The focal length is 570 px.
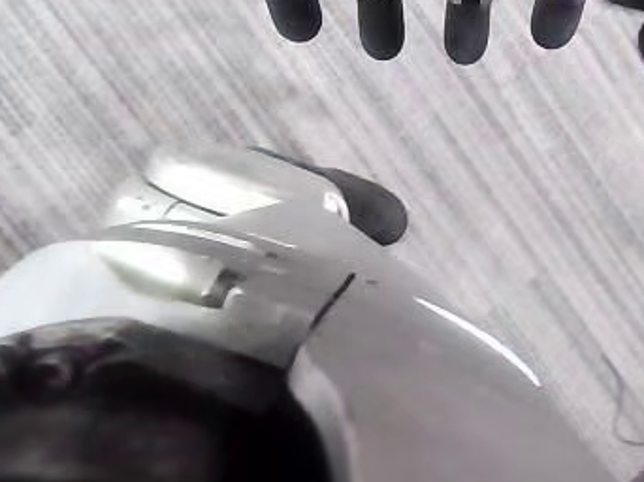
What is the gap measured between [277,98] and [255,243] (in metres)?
0.426

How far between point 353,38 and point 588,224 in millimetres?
333

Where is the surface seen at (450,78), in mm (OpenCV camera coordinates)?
(138, -176, 595)

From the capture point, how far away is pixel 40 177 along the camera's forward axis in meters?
0.614

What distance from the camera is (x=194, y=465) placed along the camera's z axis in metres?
0.104

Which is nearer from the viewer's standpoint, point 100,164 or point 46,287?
point 46,287

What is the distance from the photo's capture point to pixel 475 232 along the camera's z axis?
0.610 meters

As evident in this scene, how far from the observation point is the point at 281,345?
137 millimetres

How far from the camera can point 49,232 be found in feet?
2.034

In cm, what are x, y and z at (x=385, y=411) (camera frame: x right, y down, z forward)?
(1.2, 3.1, 10.9)

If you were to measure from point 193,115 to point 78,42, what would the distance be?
123 millimetres

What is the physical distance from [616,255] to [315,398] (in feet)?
1.977

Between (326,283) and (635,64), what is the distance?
59.5cm

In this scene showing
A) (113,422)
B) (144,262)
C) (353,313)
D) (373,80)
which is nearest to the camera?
(113,422)

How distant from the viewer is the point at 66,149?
24.01 inches

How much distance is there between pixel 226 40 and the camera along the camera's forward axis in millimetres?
594

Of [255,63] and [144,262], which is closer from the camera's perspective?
[144,262]

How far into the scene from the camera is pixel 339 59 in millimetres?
594

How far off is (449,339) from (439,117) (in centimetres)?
48.8

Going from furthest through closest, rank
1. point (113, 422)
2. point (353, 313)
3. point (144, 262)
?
1. point (144, 262)
2. point (353, 313)
3. point (113, 422)

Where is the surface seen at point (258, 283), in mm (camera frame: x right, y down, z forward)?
(-16, 11, 163)

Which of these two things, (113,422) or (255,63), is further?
(255,63)

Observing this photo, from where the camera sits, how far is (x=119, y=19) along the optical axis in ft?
1.951
